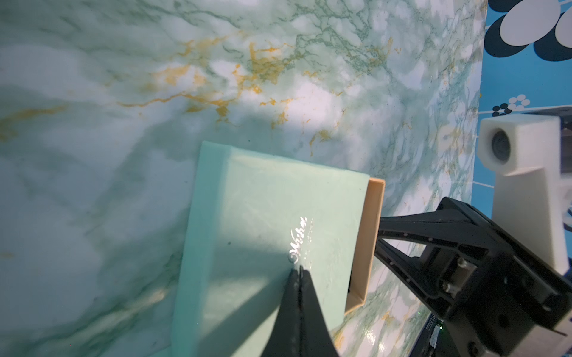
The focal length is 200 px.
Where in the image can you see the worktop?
(124, 154)

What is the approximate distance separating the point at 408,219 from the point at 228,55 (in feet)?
0.519

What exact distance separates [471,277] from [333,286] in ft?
0.293

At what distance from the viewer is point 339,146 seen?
0.160 metres

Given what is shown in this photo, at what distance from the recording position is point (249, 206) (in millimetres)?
79

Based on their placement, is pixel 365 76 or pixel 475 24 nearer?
pixel 365 76

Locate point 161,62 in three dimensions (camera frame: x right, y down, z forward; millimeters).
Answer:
(-55, -42, 84)

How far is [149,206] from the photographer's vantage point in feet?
0.281

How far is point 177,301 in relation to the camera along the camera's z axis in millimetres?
93

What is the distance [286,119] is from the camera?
126 millimetres

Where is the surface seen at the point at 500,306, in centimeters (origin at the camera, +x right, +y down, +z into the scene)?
(12.5, 7.7, 12.0)

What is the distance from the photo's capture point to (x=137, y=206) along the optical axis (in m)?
0.083

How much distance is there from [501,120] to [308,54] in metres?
0.125

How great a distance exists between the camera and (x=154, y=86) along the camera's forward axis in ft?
0.272

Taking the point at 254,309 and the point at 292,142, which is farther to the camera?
the point at 292,142

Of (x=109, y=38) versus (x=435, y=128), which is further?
(x=435, y=128)

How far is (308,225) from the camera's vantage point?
0.329ft

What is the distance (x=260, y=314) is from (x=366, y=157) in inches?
5.71
